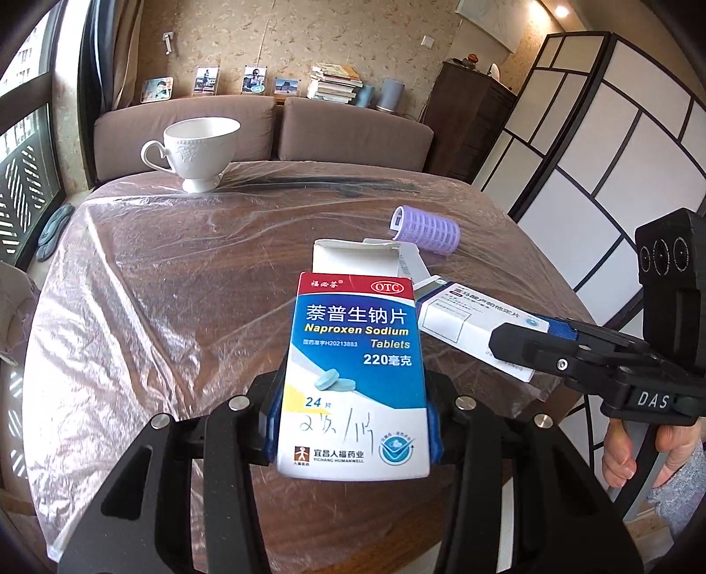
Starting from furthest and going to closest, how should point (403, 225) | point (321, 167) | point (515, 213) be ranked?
1. point (515, 213)
2. point (321, 167)
3. point (403, 225)

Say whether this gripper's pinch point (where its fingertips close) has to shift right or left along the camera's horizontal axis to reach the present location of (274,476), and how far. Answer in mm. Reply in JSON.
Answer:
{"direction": "left", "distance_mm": 39}

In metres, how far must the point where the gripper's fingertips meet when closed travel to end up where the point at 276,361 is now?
0.05

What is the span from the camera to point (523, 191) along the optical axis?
1.04 m

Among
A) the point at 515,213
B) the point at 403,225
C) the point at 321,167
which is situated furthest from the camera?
the point at 515,213

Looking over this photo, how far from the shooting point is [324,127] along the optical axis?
1.20 m

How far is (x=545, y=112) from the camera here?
886mm

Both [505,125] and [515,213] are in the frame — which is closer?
[515,213]

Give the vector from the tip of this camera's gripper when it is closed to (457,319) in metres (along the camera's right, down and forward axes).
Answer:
(0.060, -0.018, 0.012)

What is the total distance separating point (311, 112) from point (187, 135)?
1132 mm

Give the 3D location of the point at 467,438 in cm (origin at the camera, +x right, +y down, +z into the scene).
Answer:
(3.3, 4.2, 6.3)

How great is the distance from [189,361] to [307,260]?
0.12 meters

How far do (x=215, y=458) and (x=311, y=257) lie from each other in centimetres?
18.8

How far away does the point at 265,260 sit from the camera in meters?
0.21

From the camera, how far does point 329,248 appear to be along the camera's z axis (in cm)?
13.1

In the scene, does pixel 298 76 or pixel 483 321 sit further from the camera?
pixel 298 76

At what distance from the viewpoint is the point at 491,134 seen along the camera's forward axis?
137.4 centimetres

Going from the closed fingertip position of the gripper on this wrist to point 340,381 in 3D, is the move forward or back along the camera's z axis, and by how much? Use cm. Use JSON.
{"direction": "back", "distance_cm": 4.8}

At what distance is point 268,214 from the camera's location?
9.94 inches

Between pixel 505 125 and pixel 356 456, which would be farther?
pixel 505 125

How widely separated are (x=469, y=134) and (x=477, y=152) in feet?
0.56

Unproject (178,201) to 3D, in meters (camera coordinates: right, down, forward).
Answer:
(-0.179, -0.090, 0.231)

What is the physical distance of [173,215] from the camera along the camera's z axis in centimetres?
21.6

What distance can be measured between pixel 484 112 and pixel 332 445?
1808mm

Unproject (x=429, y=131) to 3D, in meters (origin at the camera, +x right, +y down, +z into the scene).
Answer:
(0.491, -0.974, 1.438)

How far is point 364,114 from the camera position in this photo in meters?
1.23

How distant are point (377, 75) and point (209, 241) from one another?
5.632 feet
